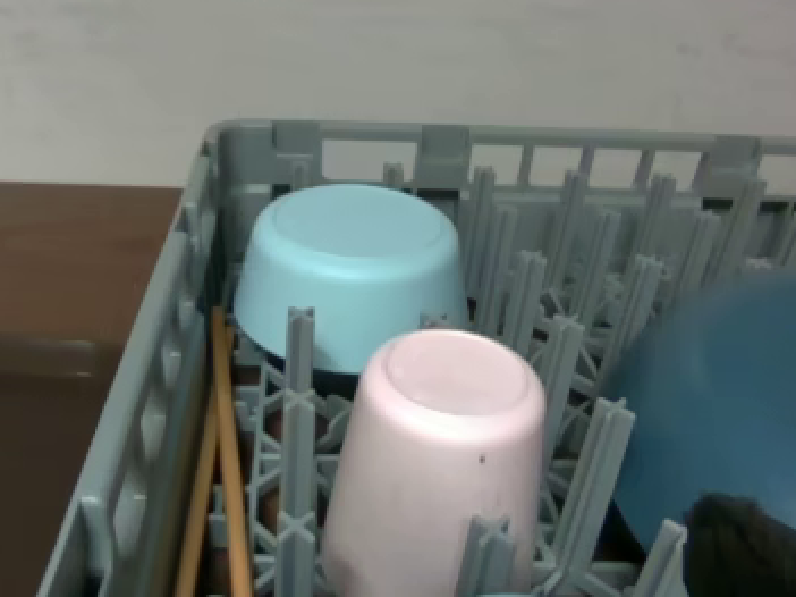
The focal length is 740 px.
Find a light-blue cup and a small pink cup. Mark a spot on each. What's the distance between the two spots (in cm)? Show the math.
Light-blue cup: pixel (354, 244), depth ≈ 32.9 cm
Small pink cup: pixel (445, 423), depth ≈ 20.8 cm
Gap across the image ≈ 6.1 cm
Depth gap = 32.9 - 20.8 = 12.1 cm
Straight-line distance = √(gap across the image² + depth gap²) = √(6.1² + 12.1²) = 13.6 cm
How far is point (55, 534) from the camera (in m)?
0.304
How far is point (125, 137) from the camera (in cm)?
60.5
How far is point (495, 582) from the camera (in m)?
0.201
